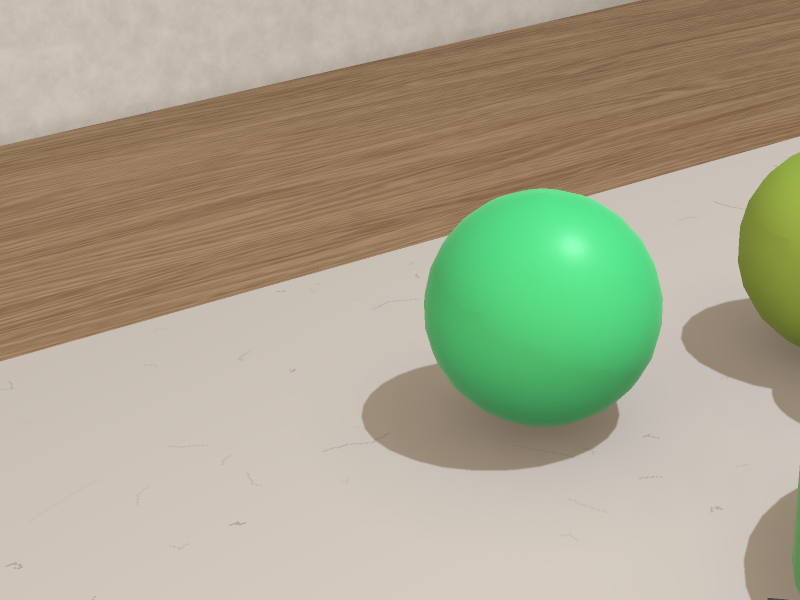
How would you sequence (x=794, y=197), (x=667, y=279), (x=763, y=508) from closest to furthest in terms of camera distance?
(x=763, y=508) < (x=794, y=197) < (x=667, y=279)

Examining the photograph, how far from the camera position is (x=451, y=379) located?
31.5 centimetres

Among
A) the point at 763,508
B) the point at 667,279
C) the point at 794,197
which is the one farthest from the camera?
the point at 667,279

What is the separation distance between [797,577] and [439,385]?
114 mm

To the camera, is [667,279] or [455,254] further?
[667,279]

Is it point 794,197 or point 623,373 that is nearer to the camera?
point 623,373

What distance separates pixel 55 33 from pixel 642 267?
3149 millimetres

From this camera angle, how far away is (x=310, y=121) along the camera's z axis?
10.898 feet

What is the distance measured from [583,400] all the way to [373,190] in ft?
8.291

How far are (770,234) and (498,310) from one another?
83 millimetres

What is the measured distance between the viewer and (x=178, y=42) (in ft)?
11.375

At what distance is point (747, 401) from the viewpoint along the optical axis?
1.089 ft

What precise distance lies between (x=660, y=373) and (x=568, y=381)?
0.059 meters

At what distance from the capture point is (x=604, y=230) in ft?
0.990

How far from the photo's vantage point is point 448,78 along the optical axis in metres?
3.648

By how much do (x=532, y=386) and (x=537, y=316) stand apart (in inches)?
0.67

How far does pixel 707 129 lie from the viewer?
3.103m

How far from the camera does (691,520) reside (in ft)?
0.935

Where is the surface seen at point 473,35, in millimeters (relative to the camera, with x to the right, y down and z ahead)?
(224, -808, 4078)

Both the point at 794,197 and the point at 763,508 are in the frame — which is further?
the point at 794,197

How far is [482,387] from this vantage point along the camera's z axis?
0.305 meters

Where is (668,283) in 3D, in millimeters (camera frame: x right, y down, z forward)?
(81, -5, 402)

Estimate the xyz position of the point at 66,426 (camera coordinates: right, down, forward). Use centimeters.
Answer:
(-8.4, 3.2, 33.7)
